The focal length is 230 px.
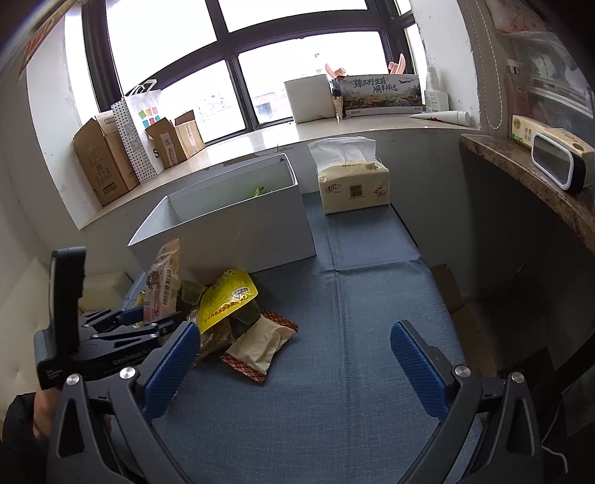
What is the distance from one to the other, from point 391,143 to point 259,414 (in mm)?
566

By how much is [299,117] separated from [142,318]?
0.823 m

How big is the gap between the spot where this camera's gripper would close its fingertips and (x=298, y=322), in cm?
14.8

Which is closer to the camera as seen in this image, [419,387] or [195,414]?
[419,387]

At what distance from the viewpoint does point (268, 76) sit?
31.19 inches

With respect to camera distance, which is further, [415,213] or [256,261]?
[415,213]

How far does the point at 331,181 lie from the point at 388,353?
0.996 feet

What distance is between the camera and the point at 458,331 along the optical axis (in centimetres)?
53.8

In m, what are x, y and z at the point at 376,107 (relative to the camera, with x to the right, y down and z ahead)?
(0.292, -0.524, 0.637)

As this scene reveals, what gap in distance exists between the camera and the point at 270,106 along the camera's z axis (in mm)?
894

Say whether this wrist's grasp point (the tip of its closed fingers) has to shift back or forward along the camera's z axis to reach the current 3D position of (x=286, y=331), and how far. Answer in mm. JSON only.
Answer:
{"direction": "forward", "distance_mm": 121}

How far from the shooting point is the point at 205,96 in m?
0.848

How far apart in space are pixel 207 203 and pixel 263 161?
6.10 inches

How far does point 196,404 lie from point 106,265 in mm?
929

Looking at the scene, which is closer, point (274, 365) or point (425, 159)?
point (274, 365)

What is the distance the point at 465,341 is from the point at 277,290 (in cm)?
60.4

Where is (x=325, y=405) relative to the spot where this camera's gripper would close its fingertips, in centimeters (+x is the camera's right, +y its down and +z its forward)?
(3.0, 10.5, 5.6)

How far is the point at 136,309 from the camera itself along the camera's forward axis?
229 millimetres

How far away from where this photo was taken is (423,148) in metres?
0.449

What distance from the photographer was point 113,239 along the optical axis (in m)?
0.676

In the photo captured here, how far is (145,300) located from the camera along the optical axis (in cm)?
23.6

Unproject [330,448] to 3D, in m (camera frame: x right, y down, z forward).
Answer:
(0.034, 0.170, 0.150)

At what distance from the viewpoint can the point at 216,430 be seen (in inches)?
7.11

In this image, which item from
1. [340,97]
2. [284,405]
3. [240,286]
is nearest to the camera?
[284,405]

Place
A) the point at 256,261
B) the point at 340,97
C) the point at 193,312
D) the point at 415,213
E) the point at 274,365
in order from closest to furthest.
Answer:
the point at 274,365 < the point at 193,312 < the point at 256,261 < the point at 415,213 < the point at 340,97

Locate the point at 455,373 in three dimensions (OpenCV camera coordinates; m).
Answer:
(0.059, 0.042, 0.060)

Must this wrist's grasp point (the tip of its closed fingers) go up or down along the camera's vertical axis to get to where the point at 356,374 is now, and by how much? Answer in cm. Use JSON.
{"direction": "down", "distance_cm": 8.0}
